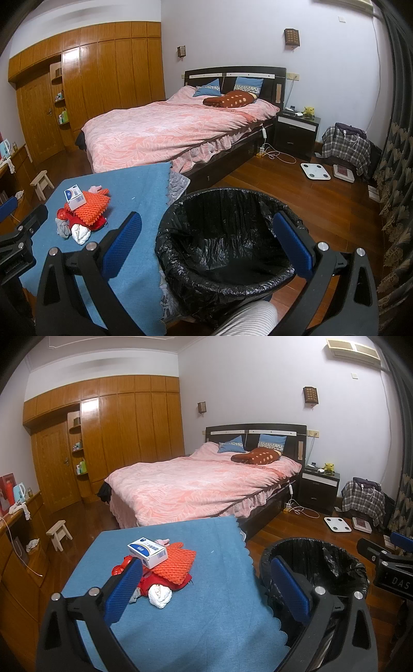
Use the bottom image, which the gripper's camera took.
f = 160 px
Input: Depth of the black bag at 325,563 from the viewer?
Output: around 0.410 meters
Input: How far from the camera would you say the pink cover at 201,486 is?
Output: around 0.965 meters
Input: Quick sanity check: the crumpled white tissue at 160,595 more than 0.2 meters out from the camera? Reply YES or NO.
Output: YES
